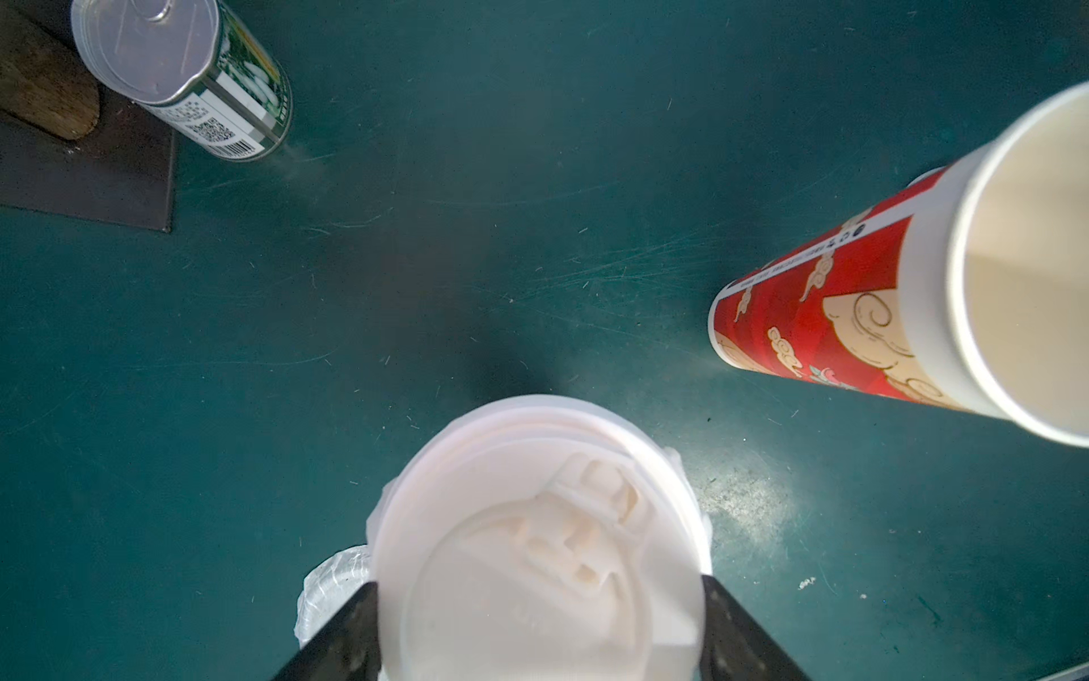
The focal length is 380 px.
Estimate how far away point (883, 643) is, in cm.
27.8
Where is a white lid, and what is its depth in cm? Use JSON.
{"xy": [539, 537], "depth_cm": 8.2}
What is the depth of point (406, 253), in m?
0.26
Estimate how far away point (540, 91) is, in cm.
25.2
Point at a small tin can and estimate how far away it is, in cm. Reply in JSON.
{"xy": [176, 53], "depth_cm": 19.4}
